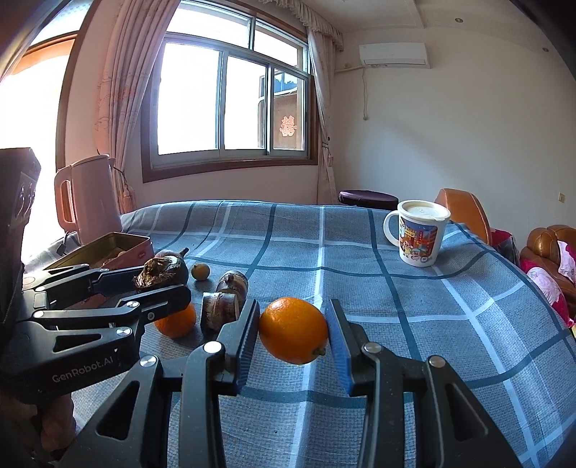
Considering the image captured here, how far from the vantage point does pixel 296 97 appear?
1970mm

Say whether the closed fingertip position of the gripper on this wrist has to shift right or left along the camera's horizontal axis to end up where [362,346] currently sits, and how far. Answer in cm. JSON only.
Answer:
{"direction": "right", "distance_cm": 2.8}

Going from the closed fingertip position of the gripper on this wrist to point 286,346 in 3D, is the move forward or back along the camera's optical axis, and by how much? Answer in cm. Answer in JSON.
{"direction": "back", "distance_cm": 2.8}

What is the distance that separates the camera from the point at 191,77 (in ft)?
3.546

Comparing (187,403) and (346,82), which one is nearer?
(187,403)

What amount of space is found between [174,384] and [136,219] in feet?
1.980

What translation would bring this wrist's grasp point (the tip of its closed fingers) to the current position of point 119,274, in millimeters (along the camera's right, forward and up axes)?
(-132, 2, 16)

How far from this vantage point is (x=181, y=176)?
1214 millimetres

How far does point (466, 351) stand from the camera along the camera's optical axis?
15.9cm

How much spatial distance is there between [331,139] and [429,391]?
2719 mm

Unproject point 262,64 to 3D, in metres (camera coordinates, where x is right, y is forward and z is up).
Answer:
(-0.249, 1.465, 1.644)

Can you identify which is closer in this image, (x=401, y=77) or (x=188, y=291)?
(x=188, y=291)

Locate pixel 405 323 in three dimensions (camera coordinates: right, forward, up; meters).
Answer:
(0.130, 0.216, -0.085)

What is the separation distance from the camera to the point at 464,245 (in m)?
0.309

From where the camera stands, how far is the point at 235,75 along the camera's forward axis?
4.406ft

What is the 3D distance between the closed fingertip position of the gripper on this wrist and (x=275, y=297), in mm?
140

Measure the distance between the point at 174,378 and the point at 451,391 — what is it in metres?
0.099

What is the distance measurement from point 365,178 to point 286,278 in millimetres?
2378

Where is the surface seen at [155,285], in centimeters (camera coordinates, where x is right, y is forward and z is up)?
(-9.0, 12.7, -2.5)

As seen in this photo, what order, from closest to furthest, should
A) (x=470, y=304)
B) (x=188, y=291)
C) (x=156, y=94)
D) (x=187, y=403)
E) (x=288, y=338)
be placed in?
1. (x=187, y=403)
2. (x=288, y=338)
3. (x=188, y=291)
4. (x=470, y=304)
5. (x=156, y=94)

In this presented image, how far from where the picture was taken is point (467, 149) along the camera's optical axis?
151.6 centimetres

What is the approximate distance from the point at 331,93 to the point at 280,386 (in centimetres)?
285.6

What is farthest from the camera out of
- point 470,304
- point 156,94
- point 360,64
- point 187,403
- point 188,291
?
point 360,64

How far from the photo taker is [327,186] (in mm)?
2373

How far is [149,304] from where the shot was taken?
0.109m

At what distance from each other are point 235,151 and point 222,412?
1.726 metres

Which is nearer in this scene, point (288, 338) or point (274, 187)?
point (288, 338)
